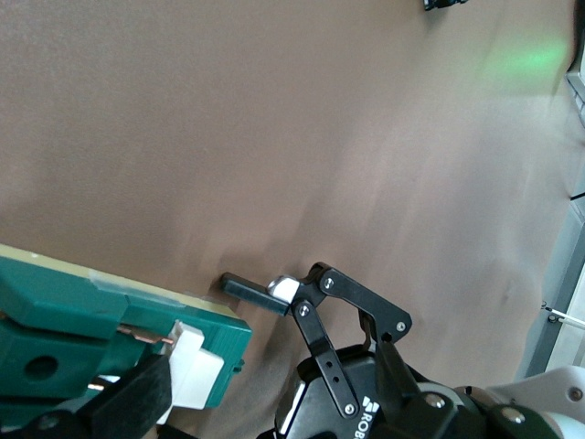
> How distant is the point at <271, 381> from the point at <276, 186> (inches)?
5.2 in
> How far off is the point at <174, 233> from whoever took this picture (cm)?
17.4 cm
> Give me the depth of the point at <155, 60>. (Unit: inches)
6.0 in
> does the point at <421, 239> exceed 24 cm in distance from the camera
yes
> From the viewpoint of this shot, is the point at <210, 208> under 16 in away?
yes
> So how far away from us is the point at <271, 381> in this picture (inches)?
9.4 in
